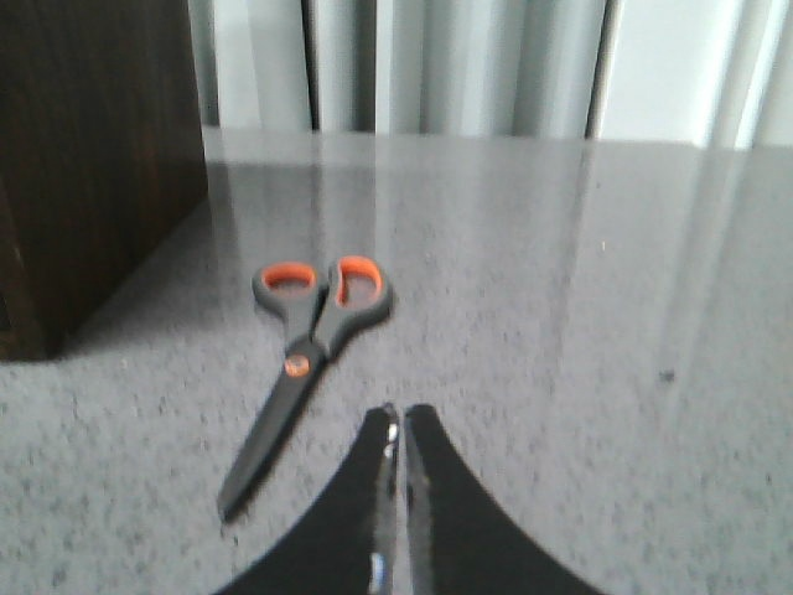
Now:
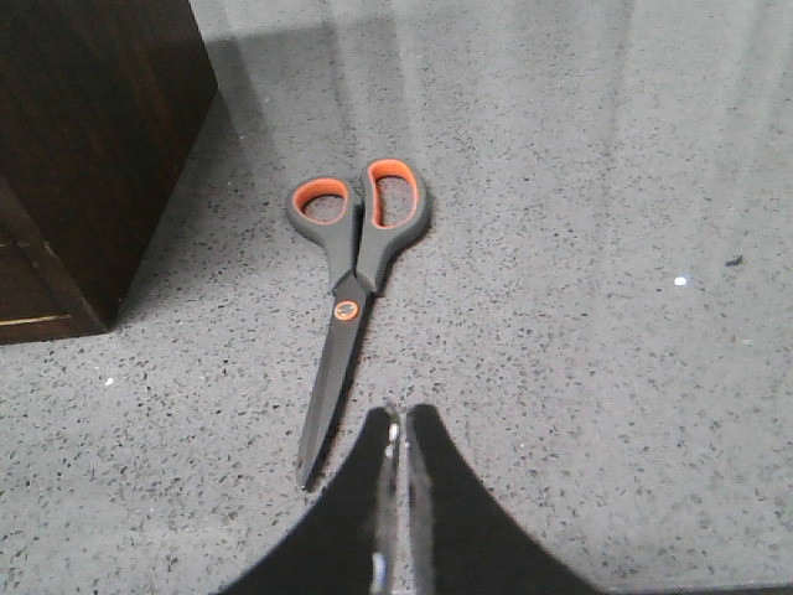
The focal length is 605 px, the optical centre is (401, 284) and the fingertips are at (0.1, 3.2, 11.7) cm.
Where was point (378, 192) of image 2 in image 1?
[343, 280]
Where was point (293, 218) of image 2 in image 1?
[258, 291]
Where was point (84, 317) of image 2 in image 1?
[28, 341]
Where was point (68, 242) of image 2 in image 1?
[39, 257]
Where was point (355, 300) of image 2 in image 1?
[307, 359]
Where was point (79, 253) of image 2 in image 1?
[44, 272]
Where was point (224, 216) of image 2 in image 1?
[191, 285]
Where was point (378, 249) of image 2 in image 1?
[337, 323]
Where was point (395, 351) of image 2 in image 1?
[340, 409]
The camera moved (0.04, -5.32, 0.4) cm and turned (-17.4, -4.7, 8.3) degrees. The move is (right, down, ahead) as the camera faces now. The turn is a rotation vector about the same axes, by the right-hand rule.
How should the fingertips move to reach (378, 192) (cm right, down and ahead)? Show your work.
Same point in image 1: (343, 280)
Lens distortion: small
Corrected for the turn = (343, 280) rotated by (17.4, 4.7, -8.3) degrees = (378, 96)
Parallax in y = 96 - 192 = -96 px
Pixels from centre = 96 - 284 = -188 px
Depth = (focal length × move down - pixels from centre × move ahead) / parallax = (605 × (-5.32) - (-188) × 0.4) / (-96) = (-3218.6 - (-75.2)) / (-96) = -3143.4 / (-96) = 32.7 cm
Right of the camera = (x - centre x) × depth / focal length = (378 - 401) × 32.7 / 605 = -1.2 cm
Down from the camera = (y - centre y) × depth / focal length = (192 - 284) × 32.7 / 605 = -5.0 cm
Offset = (right, down, depth) - fingertips = (-1.2, -5.0, 32.7) - (0.1, 3.2, 11.7) = (-1.3, -8.2, 21.0) cm
Is that point where the fingertips would close? no
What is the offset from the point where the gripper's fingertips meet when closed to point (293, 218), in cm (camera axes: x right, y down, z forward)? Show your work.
Same point in image 1: (258, 291)
Lens distortion: small
Corrected for the turn = (258, 291) rotated by (17.4, 4.7, -8.3) degrees = (294, 122)
Parallax in y = 122 - 218 = -96 px
Pixels from centre = 122 - 284 = -162 px
Depth = (focal length × move down - pixels from centre × move ahead) / parallax = (605 × (-5.32) - (-162) × 0.4) / (-96) = (-3218.6 - (-64.8)) / (-96) = -3153.8 / (-96) = 32.9 cm
Right of the camera = (x - centre x) × depth / focal length = (293 - 401) × 32.9 / 605 = -5.9 cm
Down from the camera = (y - centre y) × depth / focal length = (218 - 284) × 32.9 / 605 = -3.6 cm
Offset = (right, down, depth) - fingertips = (-5.9, -3.6, 32.9) - (0.1, 3.2, 11.7) = (-6.0, -6.8, 21.2) cm
Is that point where the fingertips would close? no
